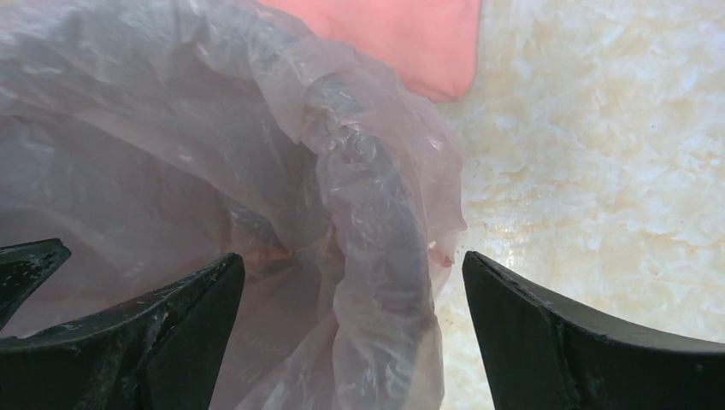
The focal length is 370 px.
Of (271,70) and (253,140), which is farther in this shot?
(253,140)

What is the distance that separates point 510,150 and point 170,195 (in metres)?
0.319

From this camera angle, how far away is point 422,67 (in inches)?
15.26

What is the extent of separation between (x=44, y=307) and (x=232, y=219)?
16.4cm

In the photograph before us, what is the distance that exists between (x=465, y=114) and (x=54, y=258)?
0.354 metres

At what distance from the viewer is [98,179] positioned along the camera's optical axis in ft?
0.729

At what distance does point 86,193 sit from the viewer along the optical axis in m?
0.217

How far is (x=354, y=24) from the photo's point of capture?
1.276 feet

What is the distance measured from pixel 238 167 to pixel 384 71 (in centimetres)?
18.9

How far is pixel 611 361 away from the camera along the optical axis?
0.062m

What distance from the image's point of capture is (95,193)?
0.222m

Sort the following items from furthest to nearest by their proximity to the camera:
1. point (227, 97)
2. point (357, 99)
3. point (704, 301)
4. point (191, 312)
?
point (704, 301) > point (227, 97) > point (357, 99) > point (191, 312)

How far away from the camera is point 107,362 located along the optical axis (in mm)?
68

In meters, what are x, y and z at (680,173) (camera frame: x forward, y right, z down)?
(0.353, 0.307, -0.033)

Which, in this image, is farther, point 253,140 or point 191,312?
point 253,140

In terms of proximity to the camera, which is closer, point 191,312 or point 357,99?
point 191,312

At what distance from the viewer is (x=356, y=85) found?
0.131 meters

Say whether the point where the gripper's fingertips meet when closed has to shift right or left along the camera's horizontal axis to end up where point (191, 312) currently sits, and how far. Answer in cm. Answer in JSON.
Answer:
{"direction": "left", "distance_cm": 4.3}

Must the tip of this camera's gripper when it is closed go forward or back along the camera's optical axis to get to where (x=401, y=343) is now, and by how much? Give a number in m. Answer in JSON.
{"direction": "back", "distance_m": 0.025}

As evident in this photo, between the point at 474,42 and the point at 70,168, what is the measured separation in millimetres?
361

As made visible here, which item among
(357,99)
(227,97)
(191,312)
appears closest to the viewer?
(191,312)

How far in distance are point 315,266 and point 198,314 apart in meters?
0.274

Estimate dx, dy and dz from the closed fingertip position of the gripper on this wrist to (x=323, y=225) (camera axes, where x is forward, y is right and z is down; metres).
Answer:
(0.210, -0.034, -0.003)

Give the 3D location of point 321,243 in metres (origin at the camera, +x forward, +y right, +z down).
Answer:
(0.370, -0.041, 0.036)

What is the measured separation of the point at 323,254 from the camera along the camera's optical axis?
1.222 ft

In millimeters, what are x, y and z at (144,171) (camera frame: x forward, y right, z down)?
(251, -149, -25)

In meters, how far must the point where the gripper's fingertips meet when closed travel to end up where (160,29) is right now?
0.122
